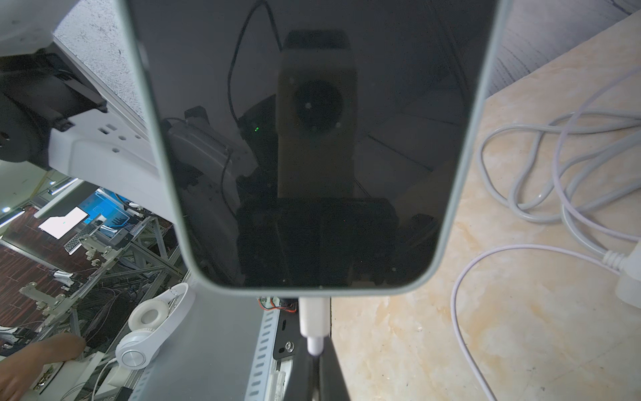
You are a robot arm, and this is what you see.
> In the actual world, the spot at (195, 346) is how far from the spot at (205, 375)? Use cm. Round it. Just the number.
63
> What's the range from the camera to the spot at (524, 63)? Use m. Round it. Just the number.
0.52
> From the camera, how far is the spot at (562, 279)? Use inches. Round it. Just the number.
10
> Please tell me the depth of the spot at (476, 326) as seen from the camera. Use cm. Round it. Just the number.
27
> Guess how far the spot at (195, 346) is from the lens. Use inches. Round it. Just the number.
23
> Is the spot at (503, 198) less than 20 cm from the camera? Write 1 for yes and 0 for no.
0
